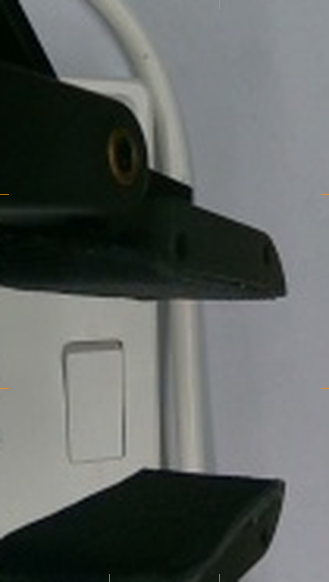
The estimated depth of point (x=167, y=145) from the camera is nineteen centimetres.
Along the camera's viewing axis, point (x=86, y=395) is sixteen centimetres out.
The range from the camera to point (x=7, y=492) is sixteen centimetres.
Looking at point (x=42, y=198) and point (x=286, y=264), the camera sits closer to point (x=42, y=198).
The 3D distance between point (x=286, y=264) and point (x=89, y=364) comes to seven centimetres.
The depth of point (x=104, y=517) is nine centimetres.
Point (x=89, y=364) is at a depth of sixteen centimetres.
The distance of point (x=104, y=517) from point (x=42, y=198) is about five centimetres.
